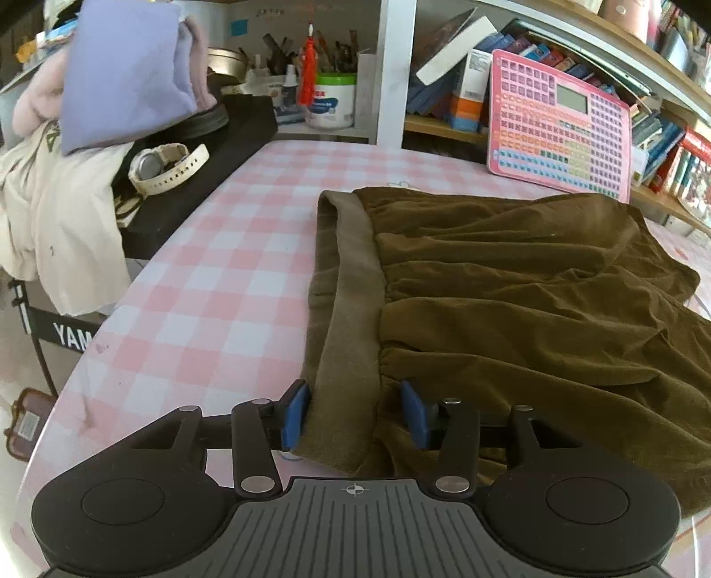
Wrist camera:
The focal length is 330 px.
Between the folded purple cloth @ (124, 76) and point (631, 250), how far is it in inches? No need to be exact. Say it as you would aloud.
twenty-five inches
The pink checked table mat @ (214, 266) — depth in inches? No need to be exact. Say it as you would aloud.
ten inches
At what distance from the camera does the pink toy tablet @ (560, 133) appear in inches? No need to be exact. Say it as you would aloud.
sixteen inches
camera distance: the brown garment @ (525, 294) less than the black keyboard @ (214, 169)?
yep
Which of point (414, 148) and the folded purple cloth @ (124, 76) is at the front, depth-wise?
the folded purple cloth @ (124, 76)
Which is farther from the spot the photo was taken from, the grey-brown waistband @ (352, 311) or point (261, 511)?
the grey-brown waistband @ (352, 311)
